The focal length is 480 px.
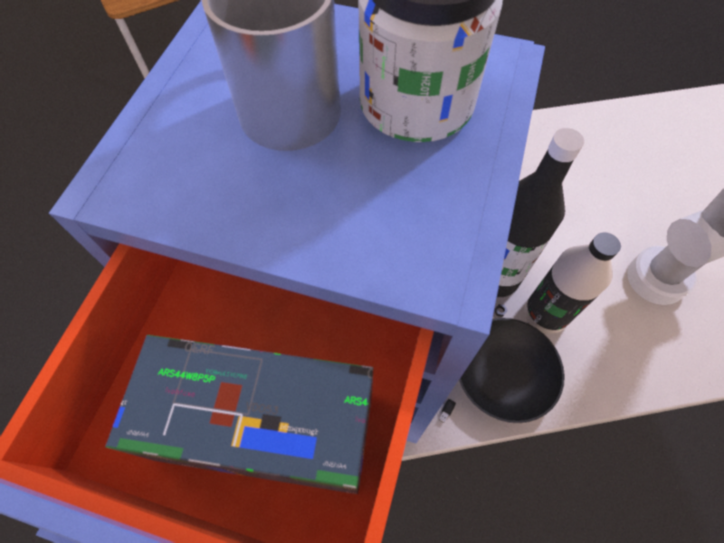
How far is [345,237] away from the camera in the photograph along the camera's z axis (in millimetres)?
291

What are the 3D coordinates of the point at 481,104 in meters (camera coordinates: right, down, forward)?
(0.084, -0.117, 0.340)

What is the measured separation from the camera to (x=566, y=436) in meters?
1.500

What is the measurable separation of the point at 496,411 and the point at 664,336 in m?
0.285

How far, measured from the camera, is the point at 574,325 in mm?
711

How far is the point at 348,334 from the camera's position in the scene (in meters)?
0.366

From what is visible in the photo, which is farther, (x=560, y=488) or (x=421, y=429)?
(x=560, y=488)

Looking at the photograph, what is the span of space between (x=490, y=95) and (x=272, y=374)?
24.2 centimetres

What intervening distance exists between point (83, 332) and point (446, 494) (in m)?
1.351

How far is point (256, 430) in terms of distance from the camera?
266 mm

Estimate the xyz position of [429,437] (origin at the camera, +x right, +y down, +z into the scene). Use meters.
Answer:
(0.089, 0.220, 0.640)

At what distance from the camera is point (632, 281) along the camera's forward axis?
2.397ft

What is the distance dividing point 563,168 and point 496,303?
275mm

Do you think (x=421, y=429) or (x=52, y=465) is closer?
(x=52, y=465)

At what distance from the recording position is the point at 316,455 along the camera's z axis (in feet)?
0.852

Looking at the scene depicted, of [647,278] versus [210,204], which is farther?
[647,278]

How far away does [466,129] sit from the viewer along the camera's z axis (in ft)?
1.080
